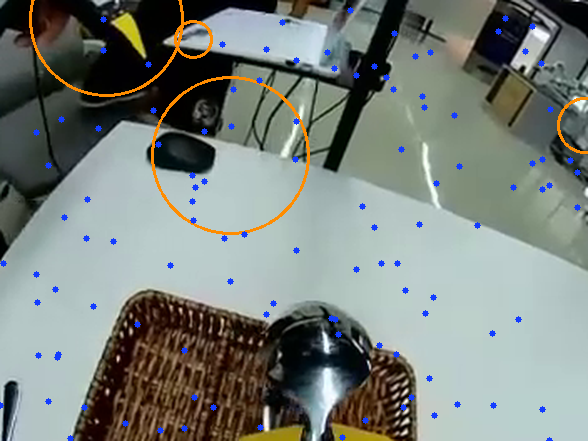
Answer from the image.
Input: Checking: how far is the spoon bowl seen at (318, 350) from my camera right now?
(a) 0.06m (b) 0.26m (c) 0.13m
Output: (c) 0.13m
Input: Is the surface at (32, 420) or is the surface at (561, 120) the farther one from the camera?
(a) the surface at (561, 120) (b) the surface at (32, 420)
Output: (a) the surface at (561, 120)
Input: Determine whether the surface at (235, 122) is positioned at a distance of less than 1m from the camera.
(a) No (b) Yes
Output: (a) No
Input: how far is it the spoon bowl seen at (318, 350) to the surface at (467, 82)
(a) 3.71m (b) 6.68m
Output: (b) 6.68m
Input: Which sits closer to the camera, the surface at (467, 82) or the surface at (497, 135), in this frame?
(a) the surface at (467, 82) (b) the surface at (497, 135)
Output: (b) the surface at (497, 135)
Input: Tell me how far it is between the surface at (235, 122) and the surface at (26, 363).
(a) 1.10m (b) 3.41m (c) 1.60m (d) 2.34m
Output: (d) 2.34m
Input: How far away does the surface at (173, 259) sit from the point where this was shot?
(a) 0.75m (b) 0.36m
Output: (b) 0.36m
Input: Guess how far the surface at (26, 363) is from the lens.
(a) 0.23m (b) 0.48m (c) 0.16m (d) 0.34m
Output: (a) 0.23m
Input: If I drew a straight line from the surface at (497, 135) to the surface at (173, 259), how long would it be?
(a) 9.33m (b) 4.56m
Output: (b) 4.56m
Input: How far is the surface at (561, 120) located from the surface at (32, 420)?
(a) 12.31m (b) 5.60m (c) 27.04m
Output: (b) 5.60m
